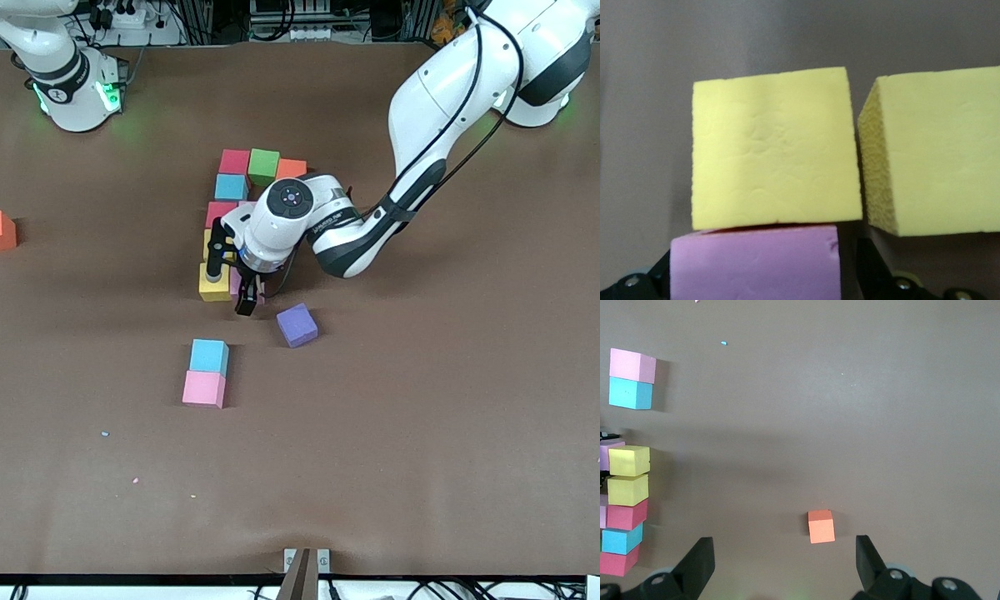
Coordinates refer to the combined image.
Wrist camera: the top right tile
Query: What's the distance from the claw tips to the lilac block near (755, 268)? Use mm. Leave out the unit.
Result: 72
